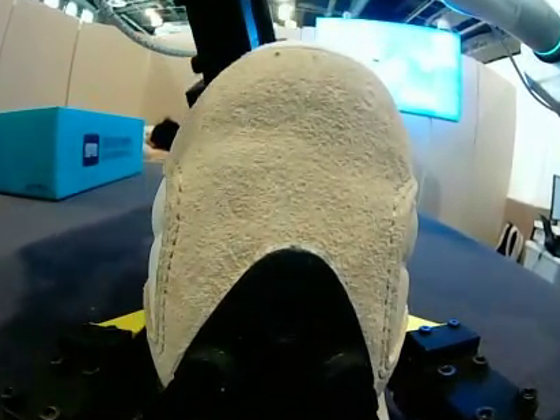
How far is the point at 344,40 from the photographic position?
1.702 metres

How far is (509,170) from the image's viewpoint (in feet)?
7.356

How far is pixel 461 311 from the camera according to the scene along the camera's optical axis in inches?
7.03

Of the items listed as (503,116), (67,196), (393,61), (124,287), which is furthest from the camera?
(503,116)

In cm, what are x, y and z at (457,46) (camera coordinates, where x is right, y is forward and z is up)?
(123.5, 146.3, 110.2)

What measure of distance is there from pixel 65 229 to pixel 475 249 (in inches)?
20.06

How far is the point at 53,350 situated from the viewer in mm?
97

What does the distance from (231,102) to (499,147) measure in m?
3.048

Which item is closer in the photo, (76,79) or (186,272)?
(186,272)

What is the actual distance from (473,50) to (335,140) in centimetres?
478.6

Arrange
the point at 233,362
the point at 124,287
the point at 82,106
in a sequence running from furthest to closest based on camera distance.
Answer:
the point at 82,106
the point at 124,287
the point at 233,362

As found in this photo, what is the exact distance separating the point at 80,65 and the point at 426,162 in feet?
9.708

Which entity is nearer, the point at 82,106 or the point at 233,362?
the point at 233,362

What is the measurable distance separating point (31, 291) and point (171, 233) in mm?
169

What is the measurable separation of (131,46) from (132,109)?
621 mm

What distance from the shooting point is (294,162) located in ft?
0.181

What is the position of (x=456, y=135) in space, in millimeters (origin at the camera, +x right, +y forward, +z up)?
(1475, 2018, 607)

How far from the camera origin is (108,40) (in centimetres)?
188.4

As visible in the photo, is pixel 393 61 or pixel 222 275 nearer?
pixel 222 275

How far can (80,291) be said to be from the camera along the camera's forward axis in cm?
15.3

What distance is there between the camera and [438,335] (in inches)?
2.90

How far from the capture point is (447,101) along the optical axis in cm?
157.3

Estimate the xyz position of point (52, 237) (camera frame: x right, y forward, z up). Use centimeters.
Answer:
(-22.5, 21.9, -2.9)
